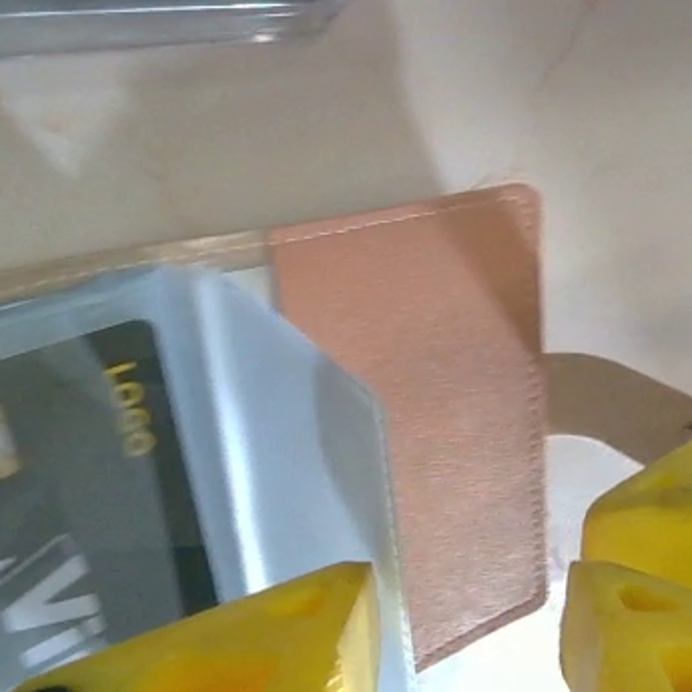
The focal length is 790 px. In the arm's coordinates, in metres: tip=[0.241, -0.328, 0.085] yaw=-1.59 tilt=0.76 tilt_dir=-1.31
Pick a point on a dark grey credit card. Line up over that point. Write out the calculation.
Dark grey credit card: pixel (9, 520)
Where the gripper would land: (246, 453)
Offset right in the image ≈ -0.037 m
Offset up in the image ≈ 0.002 m
Image right, in the arm's axes = (cos(yaw), sin(yaw)) = (cos(-1.59), sin(-1.59)) = (-0.019, -1.000)
Image up, in the arm's axes = (-sin(yaw), cos(yaw)) = (1.000, -0.019)
Move = offset right × image right + offset up × image up = -0.037 × (-0.019, -1.000) + 0.002 × (1.000, -0.019) = (0.003, 0.037) m
Target = tip + move = (0.241, -0.328) + (0.003, 0.037) = (0.244, -0.291) m
Distance to move = √(0.003² + 0.037²) = 0.037 m
Already lined up (within 0.02 m)? 0.037 ≥ 0.02, so no
